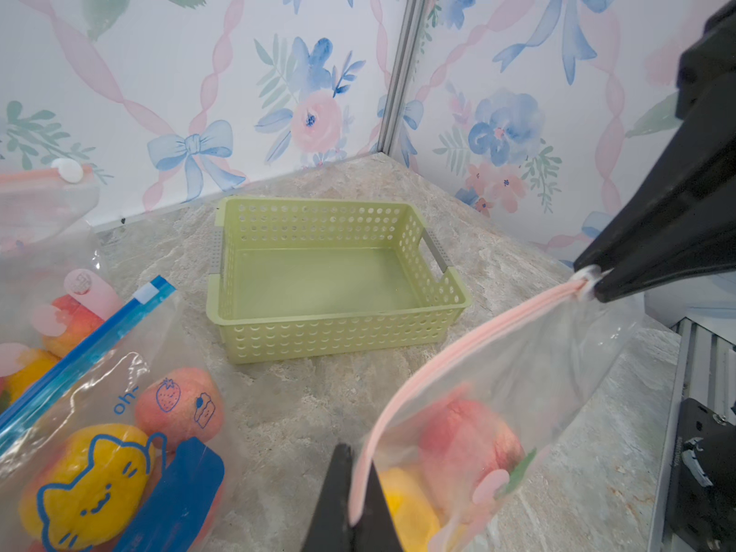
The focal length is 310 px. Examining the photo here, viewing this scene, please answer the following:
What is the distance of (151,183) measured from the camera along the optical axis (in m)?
0.487

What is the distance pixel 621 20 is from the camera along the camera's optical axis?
0.501 meters

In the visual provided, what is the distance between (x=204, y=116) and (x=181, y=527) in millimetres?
521

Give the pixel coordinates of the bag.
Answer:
(576, 353)

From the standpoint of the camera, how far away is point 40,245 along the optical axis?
0.213m

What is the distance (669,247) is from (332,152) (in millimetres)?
706

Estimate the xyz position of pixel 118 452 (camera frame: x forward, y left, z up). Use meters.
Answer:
(0.176, 0.150, -0.099)

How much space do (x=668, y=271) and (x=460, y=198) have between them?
2.253 ft

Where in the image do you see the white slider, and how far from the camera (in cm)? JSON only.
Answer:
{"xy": [588, 276], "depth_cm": 13.4}

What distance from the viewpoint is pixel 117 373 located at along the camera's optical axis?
18.2cm

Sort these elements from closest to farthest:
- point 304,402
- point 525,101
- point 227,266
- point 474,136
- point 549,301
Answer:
point 549,301 → point 304,402 → point 227,266 → point 525,101 → point 474,136

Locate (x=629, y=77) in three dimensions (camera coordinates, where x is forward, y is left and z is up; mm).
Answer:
(516, -413, 293)

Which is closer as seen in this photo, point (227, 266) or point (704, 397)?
point (227, 266)

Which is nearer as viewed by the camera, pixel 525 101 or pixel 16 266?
pixel 16 266

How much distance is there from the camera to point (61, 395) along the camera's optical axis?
160 millimetres

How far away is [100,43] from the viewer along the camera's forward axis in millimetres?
366

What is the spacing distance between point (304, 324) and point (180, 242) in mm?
272

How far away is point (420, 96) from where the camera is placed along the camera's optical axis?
29.76 inches

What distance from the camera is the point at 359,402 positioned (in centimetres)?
34.2
